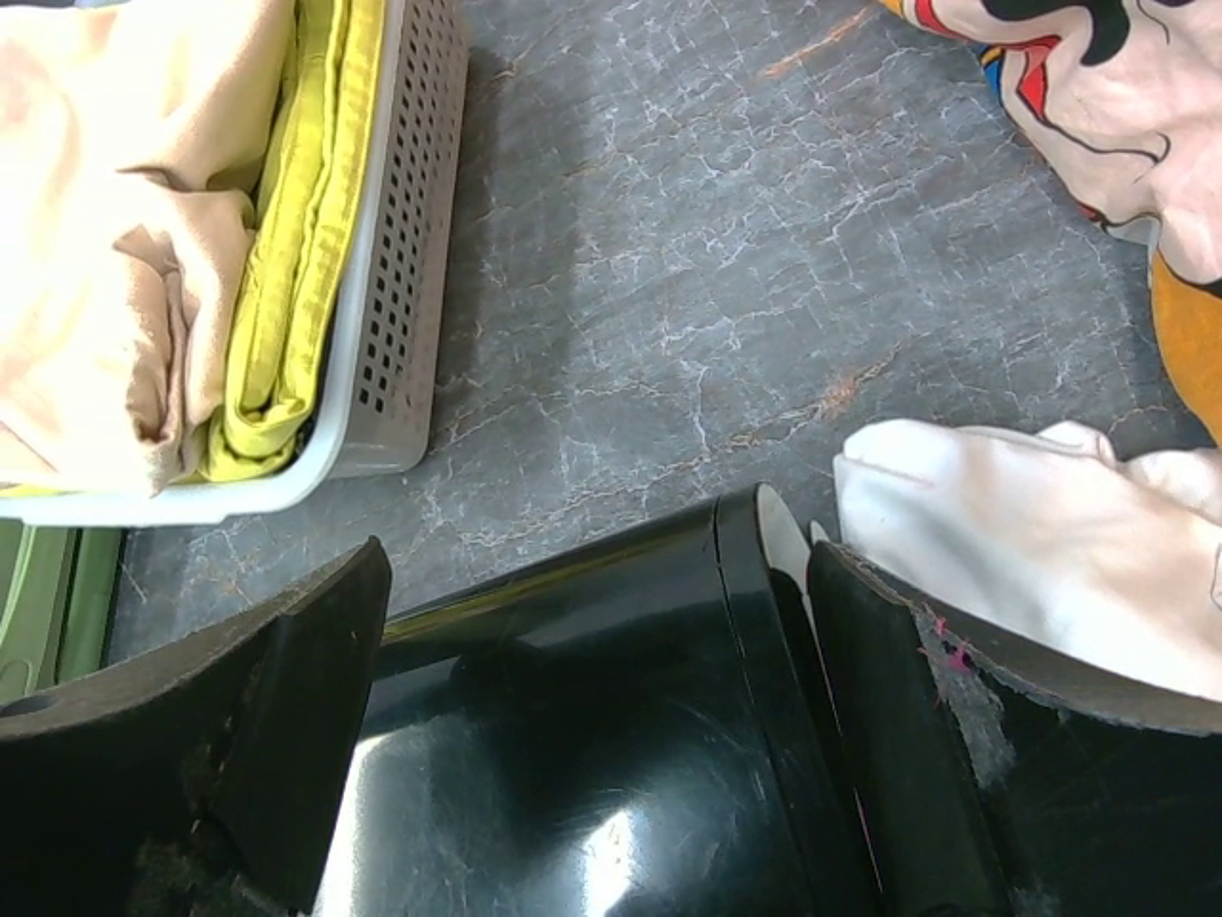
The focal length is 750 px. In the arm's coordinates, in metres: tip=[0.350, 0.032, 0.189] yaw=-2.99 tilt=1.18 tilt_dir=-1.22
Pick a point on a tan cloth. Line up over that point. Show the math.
Tan cloth: pixel (138, 106)
Going straight down, the gripper lands at: (614, 569)
Error right in the picture ≈ -0.275 m
Error up in the picture ≈ 0.248 m
Picture right, in the arm's axes = (cos(yaw), sin(yaw)) = (cos(-2.99), sin(-2.99)) = (-0.989, -0.151)
Picture up, in the arm's axes = (-sin(yaw), cos(yaw)) = (0.151, -0.989)
Move = error right × picture right + error up × picture up = -0.275 × (-0.989, -0.151) + 0.248 × (0.151, -0.989) = (0.309, -0.204) m
New position = tip + move = (0.350, 0.032) + (0.309, -0.204) = (0.659, -0.172) m
Length of the move = √(0.309² + (-0.204)²) = 0.370 m
Lined up before moving (within 0.02 m)? 0.370 ≥ 0.02, so no
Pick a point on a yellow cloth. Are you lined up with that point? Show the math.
Yellow cloth: pixel (329, 94)
Going straight down, the gripper lands at: (614, 569)
Error right in the picture ≈ -0.144 m
Error up in the picture ≈ 0.205 m
Picture right, in the arm's axes = (cos(yaw), sin(yaw)) = (cos(-2.99), sin(-2.99)) = (-0.989, -0.151)
Picture up, in the arm's axes = (-sin(yaw), cos(yaw)) = (0.151, -0.989)
Move = error right × picture right + error up × picture up = -0.144 × (-0.989, -0.151) + 0.205 × (0.151, -0.989) = (0.173, -0.181) m
New position = tip + move = (0.350, 0.032) + (0.173, -0.181) = (0.523, -0.149) m
Length of the move = √(0.173² + (-0.181)²) = 0.250 m
Lined up (within 0.02 m)? 0.250 ≥ 0.02, so no
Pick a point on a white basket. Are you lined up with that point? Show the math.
White basket: pixel (375, 400)
Going straight down, the gripper lands at: (614, 569)
Error right in the picture ≈ -0.153 m
Error up in the picture ≈ 0.091 m
Picture right, in the arm's axes = (cos(yaw), sin(yaw)) = (cos(-2.99), sin(-2.99)) = (-0.989, -0.151)
Picture up, in the arm's axes = (-sin(yaw), cos(yaw)) = (0.151, -0.989)
Move = error right × picture right + error up × picture up = -0.153 × (-0.989, -0.151) + 0.091 × (0.151, -0.989) = (0.165, -0.067) m
New position = tip + move = (0.350, 0.032) + (0.165, -0.067) = (0.515, -0.035) m
Length of the move = √(0.165² + (-0.067)²) = 0.178 m
Lined up (within 0.02 m)? 0.178 ≥ 0.02, so no
